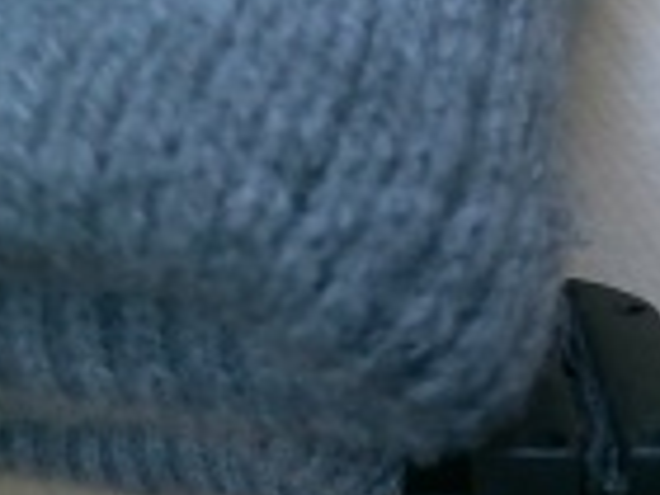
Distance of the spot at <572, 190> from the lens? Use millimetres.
Somewhere near 127 millimetres.
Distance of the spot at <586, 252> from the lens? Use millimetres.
Somewhere near 123 millimetres.
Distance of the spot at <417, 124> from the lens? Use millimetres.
Somewhere near 71 millimetres.
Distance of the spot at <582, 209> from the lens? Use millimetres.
Somewhere near 125 millimetres.
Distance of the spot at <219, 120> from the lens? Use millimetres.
Somewhere near 69 millimetres.
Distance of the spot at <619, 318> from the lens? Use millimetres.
Somewhere near 90 millimetres.
